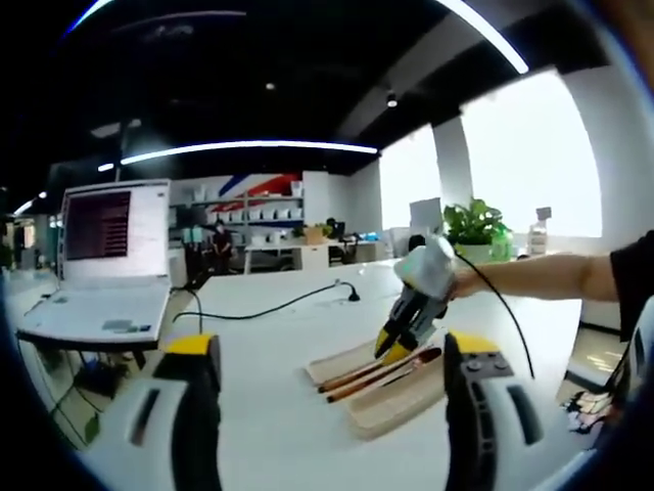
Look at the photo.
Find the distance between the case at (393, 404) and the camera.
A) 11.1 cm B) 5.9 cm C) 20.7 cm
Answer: C) 20.7 cm
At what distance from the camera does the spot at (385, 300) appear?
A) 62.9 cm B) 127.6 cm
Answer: A) 62.9 cm
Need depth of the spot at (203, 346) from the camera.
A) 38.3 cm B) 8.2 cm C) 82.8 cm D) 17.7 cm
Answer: B) 8.2 cm
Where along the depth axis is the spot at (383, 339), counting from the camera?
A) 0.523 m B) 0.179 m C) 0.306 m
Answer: C) 0.306 m
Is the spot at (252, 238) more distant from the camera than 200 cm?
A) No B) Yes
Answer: B) Yes
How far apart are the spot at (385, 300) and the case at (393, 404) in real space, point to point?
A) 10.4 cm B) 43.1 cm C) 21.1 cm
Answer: B) 43.1 cm
